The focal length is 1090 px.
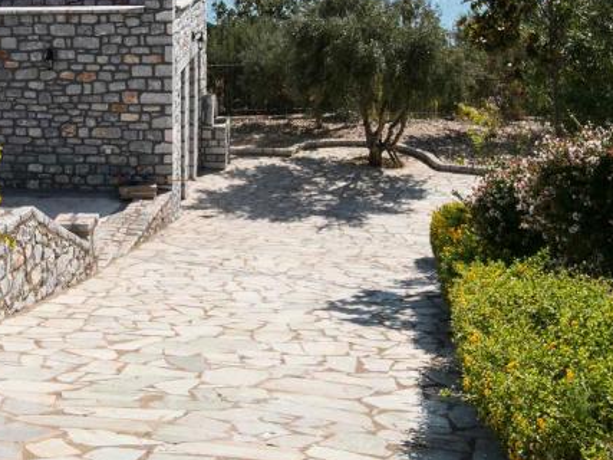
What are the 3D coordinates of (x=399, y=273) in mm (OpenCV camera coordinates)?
(1044, 486, 12415)

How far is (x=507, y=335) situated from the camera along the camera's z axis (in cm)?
601

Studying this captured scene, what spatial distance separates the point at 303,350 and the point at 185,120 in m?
11.2

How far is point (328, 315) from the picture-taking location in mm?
9753

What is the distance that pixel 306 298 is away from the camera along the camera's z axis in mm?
10715

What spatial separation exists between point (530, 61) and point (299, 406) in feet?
43.4

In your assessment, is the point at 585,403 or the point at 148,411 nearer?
the point at 585,403

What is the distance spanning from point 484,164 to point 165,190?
25.6 ft

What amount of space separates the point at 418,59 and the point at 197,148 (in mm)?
4520

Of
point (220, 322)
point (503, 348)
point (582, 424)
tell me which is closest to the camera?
point (582, 424)

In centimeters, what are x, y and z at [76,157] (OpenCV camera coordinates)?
(-379, -120, 1770)

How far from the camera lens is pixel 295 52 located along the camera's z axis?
20.9m

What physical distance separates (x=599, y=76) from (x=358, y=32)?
565 centimetres

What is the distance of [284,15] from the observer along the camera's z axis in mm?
28132

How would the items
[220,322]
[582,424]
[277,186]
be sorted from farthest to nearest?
1. [277,186]
2. [220,322]
3. [582,424]

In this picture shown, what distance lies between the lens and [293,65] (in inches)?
828

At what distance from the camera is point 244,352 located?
26.7ft

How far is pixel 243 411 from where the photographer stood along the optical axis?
6.43m

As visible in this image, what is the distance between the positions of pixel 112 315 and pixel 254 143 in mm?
14931

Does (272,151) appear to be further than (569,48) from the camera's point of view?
Yes

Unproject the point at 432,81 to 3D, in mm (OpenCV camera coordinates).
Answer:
(2370, -2808, 20543)

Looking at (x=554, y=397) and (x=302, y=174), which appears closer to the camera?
(x=554, y=397)

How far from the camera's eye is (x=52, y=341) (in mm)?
8243
